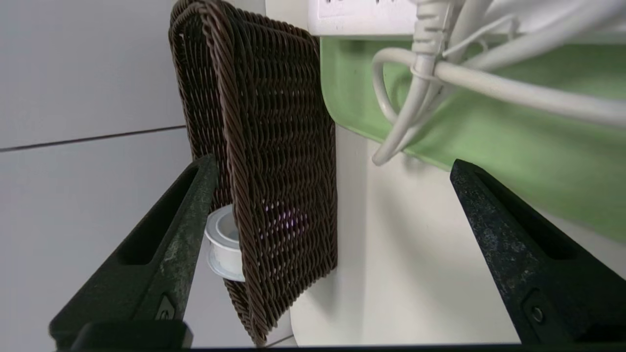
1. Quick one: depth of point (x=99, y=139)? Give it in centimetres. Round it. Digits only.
34
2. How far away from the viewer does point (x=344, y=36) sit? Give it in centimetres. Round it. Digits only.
17
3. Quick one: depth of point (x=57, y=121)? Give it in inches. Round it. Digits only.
12
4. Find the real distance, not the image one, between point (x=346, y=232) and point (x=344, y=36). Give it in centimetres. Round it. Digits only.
18
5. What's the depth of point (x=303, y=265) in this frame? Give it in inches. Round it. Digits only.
11
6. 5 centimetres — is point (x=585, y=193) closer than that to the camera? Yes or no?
no
